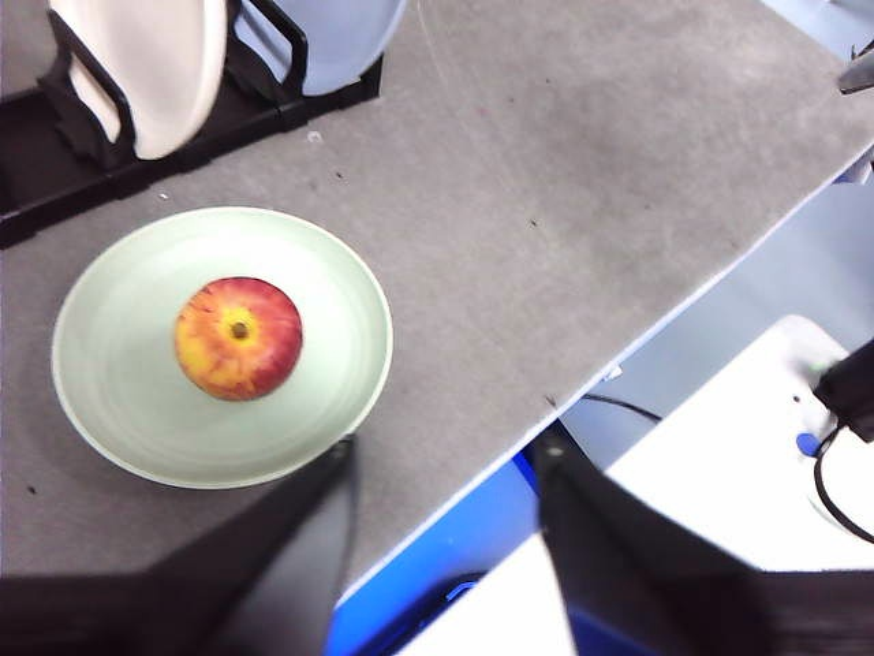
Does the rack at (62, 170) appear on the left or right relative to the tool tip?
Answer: Horizontally, the rack is offset from the gripper to the left.
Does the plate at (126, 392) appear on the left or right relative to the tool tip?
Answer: Horizontally, the plate at (126, 392) is offset from the gripper to the left.
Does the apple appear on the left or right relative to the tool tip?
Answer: Horizontally, the apple is offset from the gripper to the left.
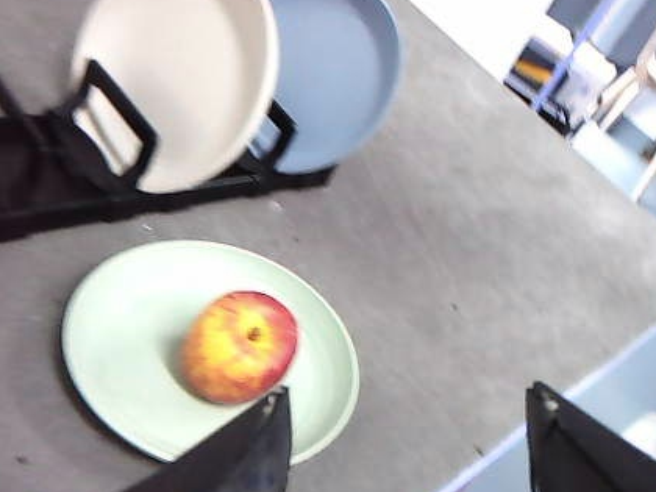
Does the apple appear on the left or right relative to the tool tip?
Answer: Horizontally, the apple is offset from the gripper to the left.
